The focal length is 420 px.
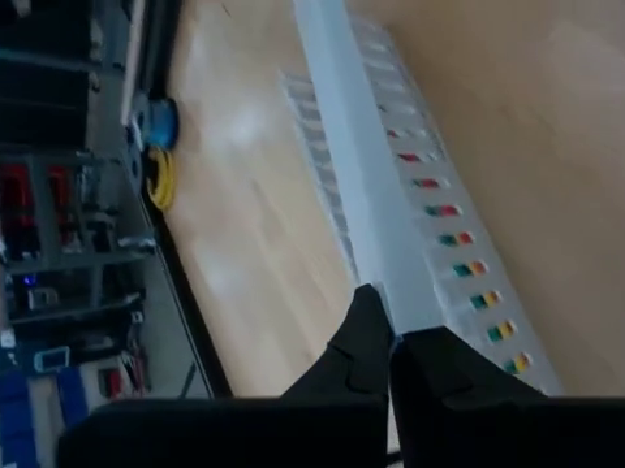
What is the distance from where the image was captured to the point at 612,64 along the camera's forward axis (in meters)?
0.142

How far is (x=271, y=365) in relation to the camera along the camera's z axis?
37.7 centimetres

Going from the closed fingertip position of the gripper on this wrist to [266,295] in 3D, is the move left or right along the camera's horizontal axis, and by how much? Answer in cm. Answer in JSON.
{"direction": "left", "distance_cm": 6.0}

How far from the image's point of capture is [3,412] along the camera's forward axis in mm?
3380

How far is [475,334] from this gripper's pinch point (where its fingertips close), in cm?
5.9

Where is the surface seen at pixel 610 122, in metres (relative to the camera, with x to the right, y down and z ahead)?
(0.109, -0.041, 0.144)

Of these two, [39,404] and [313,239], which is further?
[39,404]

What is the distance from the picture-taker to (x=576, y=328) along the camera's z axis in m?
0.159

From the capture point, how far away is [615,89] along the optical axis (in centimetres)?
14.2

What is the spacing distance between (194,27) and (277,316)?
0.314 metres

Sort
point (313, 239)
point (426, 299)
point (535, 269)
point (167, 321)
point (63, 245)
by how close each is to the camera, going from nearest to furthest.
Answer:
point (426, 299) < point (535, 269) < point (313, 239) < point (167, 321) < point (63, 245)

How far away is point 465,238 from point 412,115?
6.8 cm

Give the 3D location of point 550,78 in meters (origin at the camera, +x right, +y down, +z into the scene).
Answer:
(0.095, -0.063, 0.161)

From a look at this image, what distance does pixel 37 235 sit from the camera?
337.3 cm

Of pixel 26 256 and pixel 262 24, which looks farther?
pixel 26 256

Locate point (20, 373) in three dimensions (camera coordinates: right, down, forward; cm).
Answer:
(-202.4, 97.7, 311.3)

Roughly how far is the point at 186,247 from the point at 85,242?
10.688ft

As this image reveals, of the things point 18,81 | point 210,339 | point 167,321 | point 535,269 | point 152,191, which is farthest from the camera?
point 18,81

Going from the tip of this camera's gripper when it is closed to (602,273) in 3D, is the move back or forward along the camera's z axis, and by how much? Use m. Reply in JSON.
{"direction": "forward", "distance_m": 0.042}

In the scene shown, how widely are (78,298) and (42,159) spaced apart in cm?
113.3

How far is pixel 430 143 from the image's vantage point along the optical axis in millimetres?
200

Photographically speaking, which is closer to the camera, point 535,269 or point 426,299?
point 426,299

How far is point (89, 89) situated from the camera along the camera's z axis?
414.4 cm

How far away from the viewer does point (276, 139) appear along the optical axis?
337 millimetres

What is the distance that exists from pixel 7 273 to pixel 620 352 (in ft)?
11.124

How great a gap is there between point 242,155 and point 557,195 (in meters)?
0.281

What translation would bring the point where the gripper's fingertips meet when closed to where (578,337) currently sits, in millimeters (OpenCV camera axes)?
(86, 22, 51)
